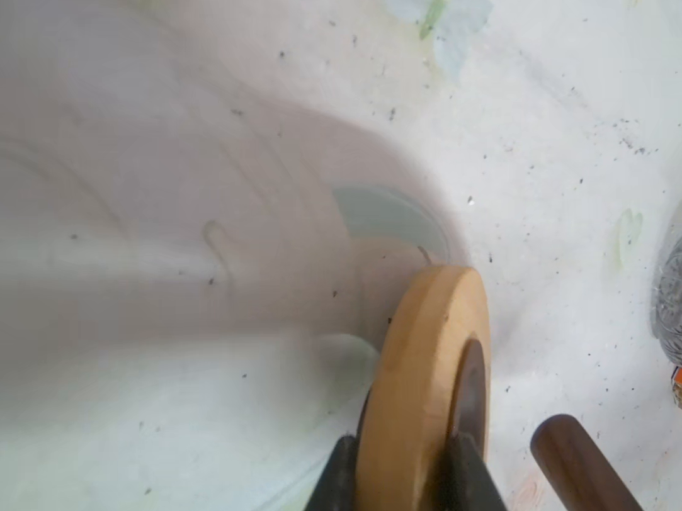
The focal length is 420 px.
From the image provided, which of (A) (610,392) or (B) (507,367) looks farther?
(A) (610,392)

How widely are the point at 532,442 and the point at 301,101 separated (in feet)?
0.471

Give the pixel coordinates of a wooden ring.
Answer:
(424, 380)

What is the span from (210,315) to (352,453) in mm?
45

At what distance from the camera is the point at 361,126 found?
0.386 ft

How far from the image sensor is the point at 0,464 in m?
0.095

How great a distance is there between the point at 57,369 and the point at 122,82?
0.054 metres

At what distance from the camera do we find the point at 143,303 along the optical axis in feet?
0.328

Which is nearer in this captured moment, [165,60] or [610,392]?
[165,60]

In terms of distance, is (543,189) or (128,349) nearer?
(128,349)

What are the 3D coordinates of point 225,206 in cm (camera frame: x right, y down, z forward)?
(-2.6, -1.1, 10.4)

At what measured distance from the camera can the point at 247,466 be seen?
4.91 inches

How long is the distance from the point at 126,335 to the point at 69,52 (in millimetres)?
53

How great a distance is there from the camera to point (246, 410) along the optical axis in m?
0.120

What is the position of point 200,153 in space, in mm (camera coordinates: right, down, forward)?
(-30, -21, 98)

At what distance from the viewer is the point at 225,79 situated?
0.097 metres

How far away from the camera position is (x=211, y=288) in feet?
0.352

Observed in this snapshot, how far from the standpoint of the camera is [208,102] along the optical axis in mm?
96
